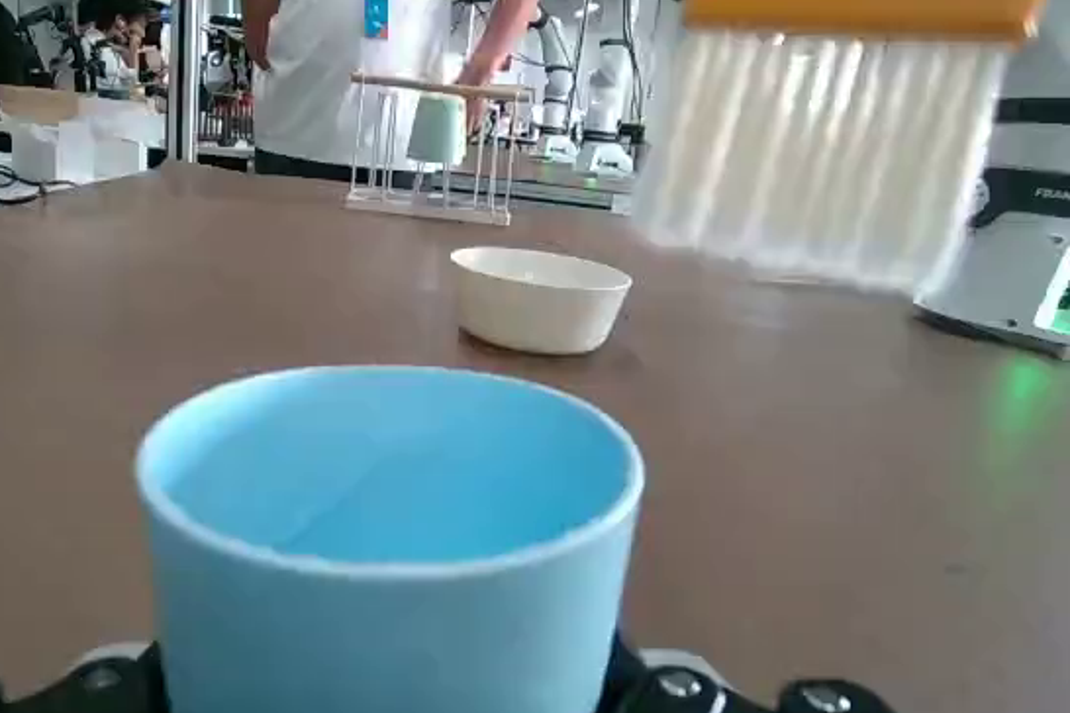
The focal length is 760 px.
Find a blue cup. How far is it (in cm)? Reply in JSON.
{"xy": [392, 545], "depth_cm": 13.9}
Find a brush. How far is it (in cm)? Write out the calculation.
Location: (859, 22)
Opposite edges: (684, 19), (994, 103)
Size in pixels = √((994 − 684)² + (103 − 19)²) = 321 px
Real size ≈ 9.4 cm
Distance = focal length × real size / size in pixels = 760 × 9.4 / 321 = 22.3 cm
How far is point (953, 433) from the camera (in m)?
0.412
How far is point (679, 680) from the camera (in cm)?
10.3
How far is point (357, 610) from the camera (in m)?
0.074
